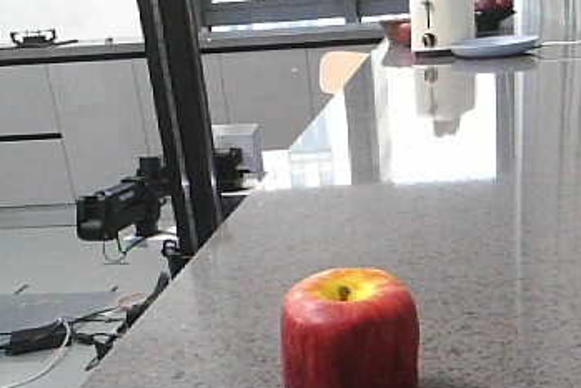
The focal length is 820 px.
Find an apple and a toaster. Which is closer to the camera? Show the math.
Apple: pixel (352, 350), depth ≈ 34.2 cm
Toaster: pixel (440, 15), depth ≈ 214.5 cm
Comparison: 34.2 < 214.5
Answer: apple
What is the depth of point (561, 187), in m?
0.788
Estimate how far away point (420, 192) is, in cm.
80.8
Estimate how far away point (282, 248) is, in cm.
66.0
